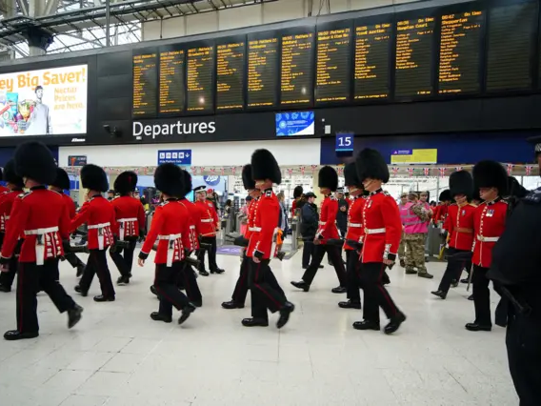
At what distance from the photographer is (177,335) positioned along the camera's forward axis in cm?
332

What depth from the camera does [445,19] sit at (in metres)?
7.18

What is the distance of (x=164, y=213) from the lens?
3624 millimetres

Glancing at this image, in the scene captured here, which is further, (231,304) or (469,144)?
(469,144)

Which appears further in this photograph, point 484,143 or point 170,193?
point 484,143

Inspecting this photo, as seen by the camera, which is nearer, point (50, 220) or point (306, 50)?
point (50, 220)

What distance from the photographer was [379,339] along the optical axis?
133 inches

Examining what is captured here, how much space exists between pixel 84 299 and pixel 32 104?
8620mm

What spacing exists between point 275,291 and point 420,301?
2.54 m

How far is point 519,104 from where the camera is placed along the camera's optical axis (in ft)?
22.9

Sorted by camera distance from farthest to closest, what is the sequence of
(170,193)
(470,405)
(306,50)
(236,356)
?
1. (306,50)
2. (170,193)
3. (236,356)
4. (470,405)

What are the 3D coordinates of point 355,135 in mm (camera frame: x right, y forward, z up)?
(1998, 8123, 1577)

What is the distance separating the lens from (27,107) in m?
10.4

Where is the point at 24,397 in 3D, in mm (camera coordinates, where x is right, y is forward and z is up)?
(-1569, 2199, -1240)

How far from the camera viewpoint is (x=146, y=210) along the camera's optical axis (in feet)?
37.9

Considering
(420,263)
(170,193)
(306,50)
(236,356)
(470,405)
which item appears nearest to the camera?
(470,405)

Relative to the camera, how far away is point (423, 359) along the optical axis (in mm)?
2946

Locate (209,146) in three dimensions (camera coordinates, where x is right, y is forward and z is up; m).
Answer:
(-1.65, 9.25, 1.52)

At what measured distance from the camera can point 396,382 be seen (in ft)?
8.26

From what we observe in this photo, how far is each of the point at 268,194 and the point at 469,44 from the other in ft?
20.3

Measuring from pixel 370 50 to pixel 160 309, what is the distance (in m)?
6.93

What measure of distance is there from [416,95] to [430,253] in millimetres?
4001

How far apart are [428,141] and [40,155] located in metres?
7.35
